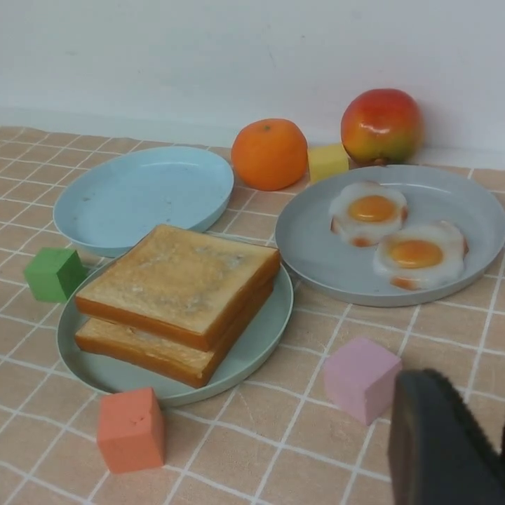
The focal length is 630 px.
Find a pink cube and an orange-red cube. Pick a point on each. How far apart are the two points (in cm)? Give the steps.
Pink cube: at (360, 379), depth ≈ 39.3 cm
Orange-red cube: at (130, 428), depth ≈ 39.7 cm
Offset in the image plane ≈ 14.6 cm
Depth offset = 39.7 − 39.3 = 0.4 cm
Distance = √(offset in the image plane² + depth offset²) = √(14.6² + 0.4²) = 14.6 cm
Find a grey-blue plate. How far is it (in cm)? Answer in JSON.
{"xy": [317, 263], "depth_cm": 54.0}
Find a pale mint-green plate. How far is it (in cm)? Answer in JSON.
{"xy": [263, 328], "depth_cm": 48.8}
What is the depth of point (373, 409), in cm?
40.1
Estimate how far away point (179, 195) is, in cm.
67.3
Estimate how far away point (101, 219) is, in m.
0.665
